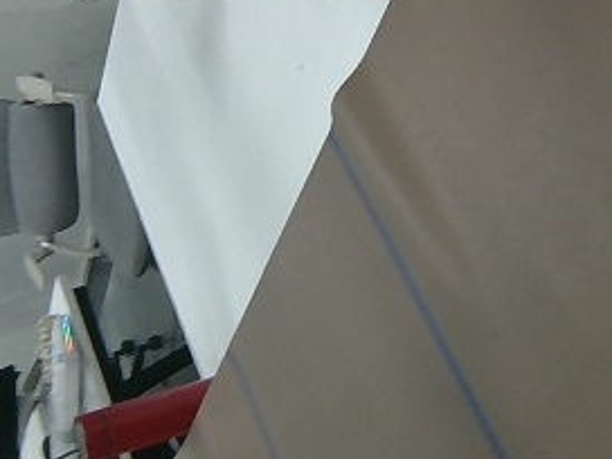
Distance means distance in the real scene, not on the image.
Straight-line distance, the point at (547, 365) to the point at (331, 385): 33.9cm.
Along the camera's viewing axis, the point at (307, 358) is 105.2cm out.
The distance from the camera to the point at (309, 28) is 114.0cm.
